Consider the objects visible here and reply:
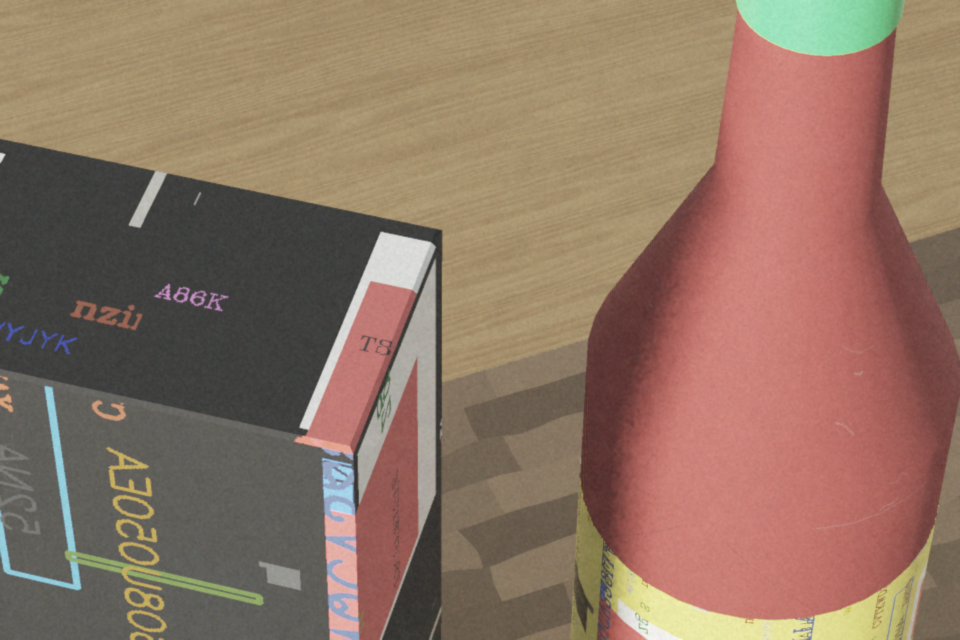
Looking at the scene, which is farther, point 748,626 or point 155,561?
point 748,626

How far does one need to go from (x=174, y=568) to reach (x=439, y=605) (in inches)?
3.36

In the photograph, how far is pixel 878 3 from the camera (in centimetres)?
51.9

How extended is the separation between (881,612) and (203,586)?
0.576 ft

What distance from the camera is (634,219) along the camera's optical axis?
2.218 m

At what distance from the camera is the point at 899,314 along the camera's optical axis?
1.887ft

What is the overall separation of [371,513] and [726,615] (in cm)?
14.0

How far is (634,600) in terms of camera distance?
0.621 m

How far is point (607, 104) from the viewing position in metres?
2.301

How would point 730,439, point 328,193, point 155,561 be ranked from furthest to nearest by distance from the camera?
point 328,193 → point 730,439 → point 155,561

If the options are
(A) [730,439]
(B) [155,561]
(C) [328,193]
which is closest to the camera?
(B) [155,561]

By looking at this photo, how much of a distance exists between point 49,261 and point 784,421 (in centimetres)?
15.5

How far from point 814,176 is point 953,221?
170.0 centimetres

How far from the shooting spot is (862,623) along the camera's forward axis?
2.026 feet

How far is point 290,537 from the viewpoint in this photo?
486 mm

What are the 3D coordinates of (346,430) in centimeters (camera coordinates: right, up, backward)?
(-2.1, -1.7, -46.8)

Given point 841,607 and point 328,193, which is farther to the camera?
point 328,193

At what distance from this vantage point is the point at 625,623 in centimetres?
62.9

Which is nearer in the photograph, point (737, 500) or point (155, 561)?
point (155, 561)

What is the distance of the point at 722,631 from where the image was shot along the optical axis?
0.612 meters

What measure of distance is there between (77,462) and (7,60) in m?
1.879

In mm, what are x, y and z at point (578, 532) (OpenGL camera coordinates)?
(21, -46, -642)

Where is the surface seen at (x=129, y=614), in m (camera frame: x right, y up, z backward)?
(-0.060, -0.051, -0.514)
